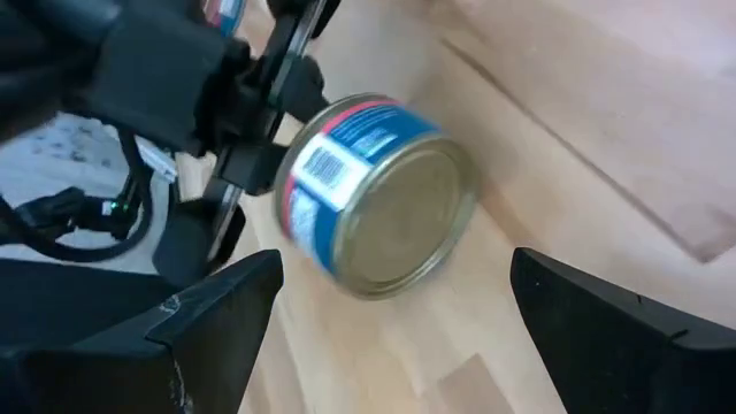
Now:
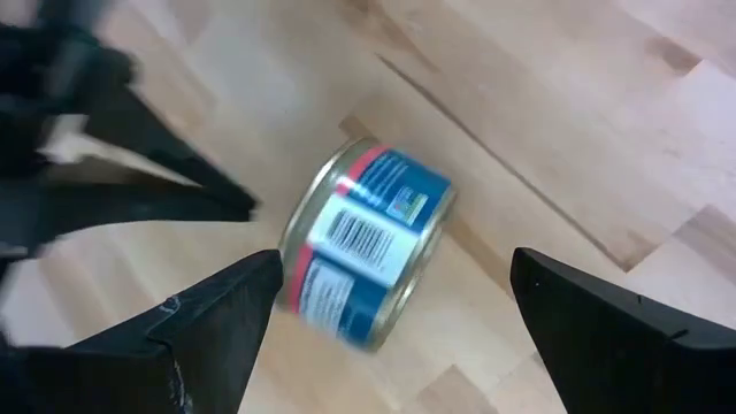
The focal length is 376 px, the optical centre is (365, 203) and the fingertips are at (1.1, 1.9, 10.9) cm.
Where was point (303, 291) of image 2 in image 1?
[290, 220]
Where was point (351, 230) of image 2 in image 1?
[320, 162]
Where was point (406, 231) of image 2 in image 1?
[362, 162]
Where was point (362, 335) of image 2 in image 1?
[326, 261]
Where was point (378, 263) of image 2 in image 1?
[333, 190]
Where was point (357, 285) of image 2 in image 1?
[320, 212]
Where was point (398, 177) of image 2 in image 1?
[379, 121]
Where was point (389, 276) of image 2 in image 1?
[338, 201]
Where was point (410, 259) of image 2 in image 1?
[361, 186]
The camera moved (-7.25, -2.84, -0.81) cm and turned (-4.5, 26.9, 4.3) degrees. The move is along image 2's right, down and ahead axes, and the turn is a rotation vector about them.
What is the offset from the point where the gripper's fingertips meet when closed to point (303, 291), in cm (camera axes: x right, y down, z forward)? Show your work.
Same point in image 1: (290, 220)
Lens distortion: small
Without the rotation = (290, 220) rotated by (4.5, -26.9, -4.3) degrees = (71, 205)
Disparity in x = 71 − 303 = -232 px
Pixels from centre = 71 − 365 = -294 px
Depth = (focal length × move right − pixels from centre × move ahead) / disparity = (376 × (-7.25) − (-294) × (-0.81)) / (-232) = (-2726 − 238.14) / (-232) = -2964.14 / (-232) = 12.8 cm
Right of the camera = (x − centre x) × depth / focal length = (303 − 365) × 12.8 / 376 = -2.1 cm
Down from the camera = (y − centre y) × depth / focal length = (291 − 203) × 12.8 / 376 = 3.0 cm
From the fingertips = (right, down, depth) − fingertips = (-2.1, 3.0, 12.8) − (1.1, 1.9, 10.9) = (-3.2, 1.1, 1.9) cm
Between the fingers? maybe
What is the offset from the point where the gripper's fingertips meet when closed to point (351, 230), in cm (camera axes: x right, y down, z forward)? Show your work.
Same point in image 1: (320, 162)
Lens distortion: small
Without the rotation = (320, 162) rotated by (4.5, -26.9, -4.3) degrees = (107, 132)
Disparity in x = 107 − 351 = -244 px
Pixels from centre = 107 − 365 = -258 px
Depth = (focal length × move right − pixels from centre × move ahead) / disparity = (376 × (-7.25) − (-258) × (-0.81)) / (-244) = (-2726 − 208.98) / (-244) = -2934.98 / (-244) = 12.0 cm
Right of the camera = (x − centre x) × depth / focal length = (351 − 365) × 12.0 / 376 = -0.4 cm
Down from the camera = (y − centre y) × depth / focal length = (230 − 203) × 12.0 / 376 = 0.9 cm
From the fingertips = (right, down, depth) − fingertips = (-0.4, 0.9, 12.0) − (1.1, 1.9, 10.9) = (-1.5, -1.0, 1.1) cm
Between the fingers? maybe
